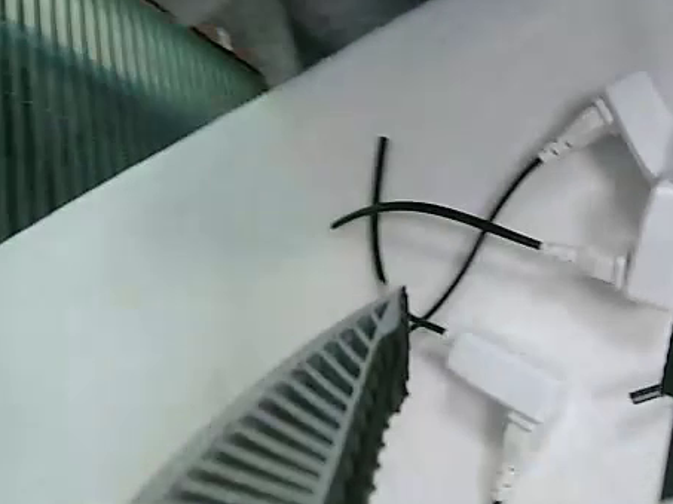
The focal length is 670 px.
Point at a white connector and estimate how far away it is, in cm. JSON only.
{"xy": [592, 124], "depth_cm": 29.8}
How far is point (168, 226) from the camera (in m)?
0.39
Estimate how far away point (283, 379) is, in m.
0.10
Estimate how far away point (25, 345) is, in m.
0.41
